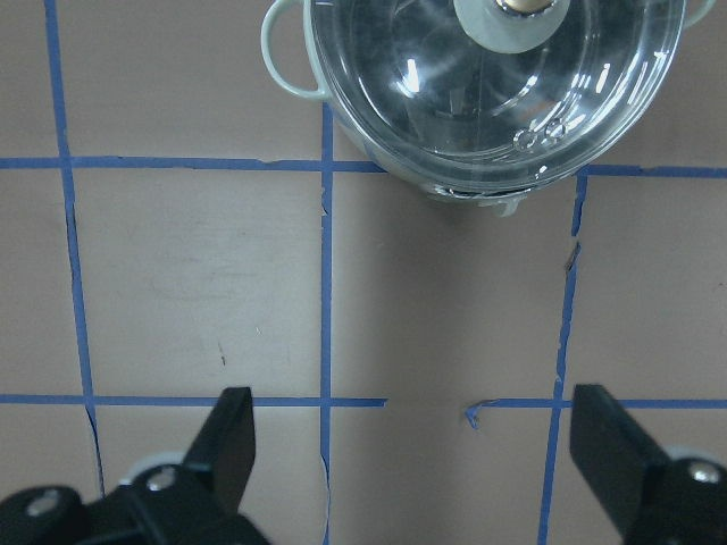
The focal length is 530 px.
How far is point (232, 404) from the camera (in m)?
0.130
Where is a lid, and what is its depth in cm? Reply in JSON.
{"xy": [478, 118], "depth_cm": 43.6}
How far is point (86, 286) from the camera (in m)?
0.506
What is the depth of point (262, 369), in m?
0.529
